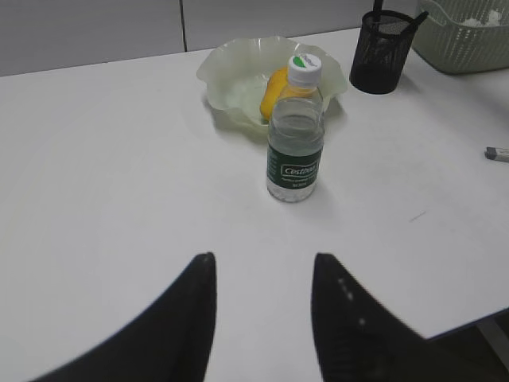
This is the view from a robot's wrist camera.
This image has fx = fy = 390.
Question: Along the direction of approach, how far does the bottle lie ahead of the tips in meters? A rough figure will do. Leave out the unit.
Answer: 0.28

Question: How far to the left or right of where the gripper is pointing is the bottle in meters? A rough figure will do. Leave out the unit. Count right as positive.
Answer: 0.04

